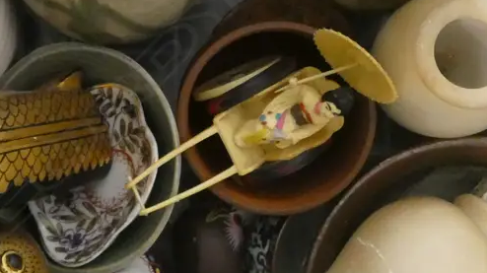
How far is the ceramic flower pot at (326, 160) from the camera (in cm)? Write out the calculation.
Edges: (175, 119), (376, 119)
Physical size ≈ 12.0 cm
Apparent size = 376 - 175 = 201 px
Focal length ≈ 890 px
Depth = focal length * physical size / apparent size = 890 * 12.0 / 201 = 53.1 cm
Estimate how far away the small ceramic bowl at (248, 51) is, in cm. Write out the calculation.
Edges: (175, 118), (377, 118)
Physical size ≈ 12.1 cm
Apparent size = 377 - 175 = 202 px
Depth = focal length * physical size / apparent size = 890 * 12.1 / 202 = 53.3 cm
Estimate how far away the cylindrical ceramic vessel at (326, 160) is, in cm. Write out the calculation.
Edges: (176, 119), (377, 119)
Physical size ≈ 12.0 cm
Apparent size = 377 - 176 = 201 px
Depth = focal length * physical size / apparent size = 890 * 12.0 / 201 = 53.1 cm
